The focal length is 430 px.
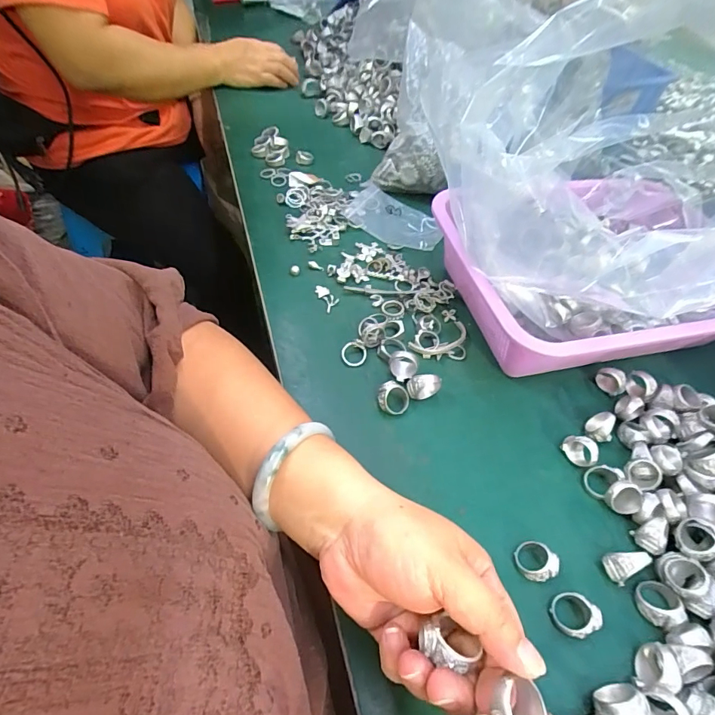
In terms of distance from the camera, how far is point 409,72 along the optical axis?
0.539m

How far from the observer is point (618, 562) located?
0.966 feet

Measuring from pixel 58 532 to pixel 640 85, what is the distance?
0.893 meters

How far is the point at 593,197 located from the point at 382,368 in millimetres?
314

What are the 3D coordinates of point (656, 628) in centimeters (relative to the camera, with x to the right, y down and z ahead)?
(19.7, 17.8, 28.6)

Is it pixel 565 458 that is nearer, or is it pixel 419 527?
pixel 419 527

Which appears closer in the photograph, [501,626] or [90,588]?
[90,588]

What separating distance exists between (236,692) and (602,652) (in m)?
0.240

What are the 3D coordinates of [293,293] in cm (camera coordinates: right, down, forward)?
(-6.6, -6.7, 44.0)

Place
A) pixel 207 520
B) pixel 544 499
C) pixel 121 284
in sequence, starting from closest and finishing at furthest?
pixel 207 520, pixel 121 284, pixel 544 499

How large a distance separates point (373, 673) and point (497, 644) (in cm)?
11.0

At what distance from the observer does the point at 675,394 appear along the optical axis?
1.257ft

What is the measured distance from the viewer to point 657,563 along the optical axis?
1.013 ft

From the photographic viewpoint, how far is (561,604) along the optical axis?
291 millimetres

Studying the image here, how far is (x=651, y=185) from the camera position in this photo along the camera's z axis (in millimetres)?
484

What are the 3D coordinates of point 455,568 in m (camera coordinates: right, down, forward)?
(0.045, 0.096, 0.198)

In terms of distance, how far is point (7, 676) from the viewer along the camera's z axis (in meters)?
0.121

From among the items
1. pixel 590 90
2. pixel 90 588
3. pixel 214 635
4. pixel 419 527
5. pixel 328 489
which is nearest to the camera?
pixel 90 588

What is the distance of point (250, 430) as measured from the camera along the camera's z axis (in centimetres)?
26.0

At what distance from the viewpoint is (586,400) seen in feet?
1.307

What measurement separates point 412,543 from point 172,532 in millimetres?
105

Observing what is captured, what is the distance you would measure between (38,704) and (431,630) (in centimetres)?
15.4
